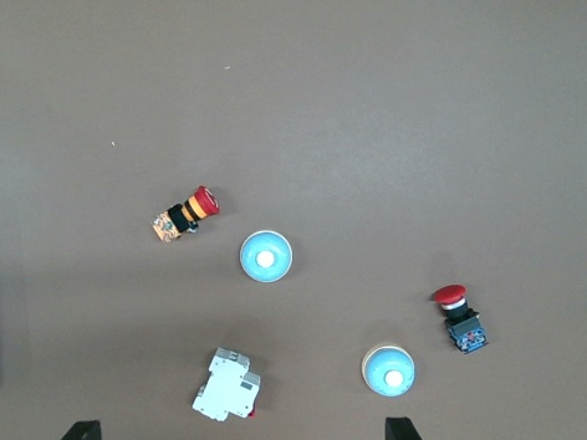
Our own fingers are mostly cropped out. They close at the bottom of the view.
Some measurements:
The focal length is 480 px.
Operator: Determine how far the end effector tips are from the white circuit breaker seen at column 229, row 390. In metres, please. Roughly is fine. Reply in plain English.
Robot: Straight-line range from the fingertips to the white circuit breaker seen at column 229, row 390: 0.43 m.
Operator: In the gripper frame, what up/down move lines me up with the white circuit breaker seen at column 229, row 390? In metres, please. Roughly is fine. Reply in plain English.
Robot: The up/down move of the end effector in its own frame that lines it up with the white circuit breaker seen at column 229, row 390 is 0.15 m down.
